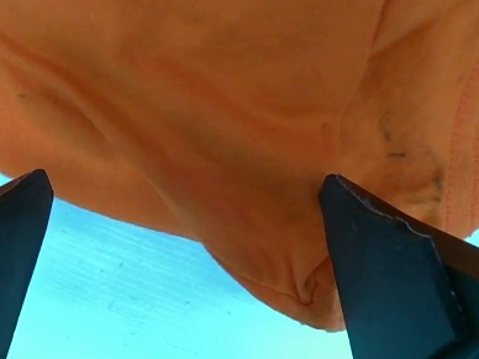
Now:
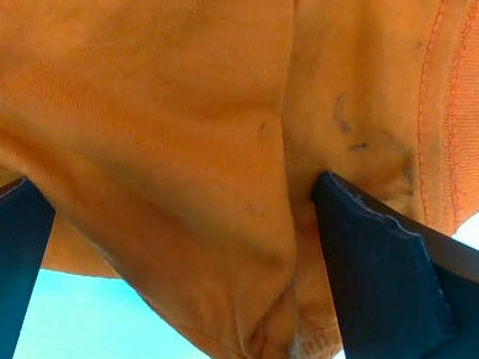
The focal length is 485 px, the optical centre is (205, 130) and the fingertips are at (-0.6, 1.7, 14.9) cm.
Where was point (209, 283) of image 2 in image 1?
[268, 245]
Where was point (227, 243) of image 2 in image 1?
[286, 215]
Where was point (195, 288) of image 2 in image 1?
[256, 248]
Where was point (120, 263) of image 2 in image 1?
[195, 222]
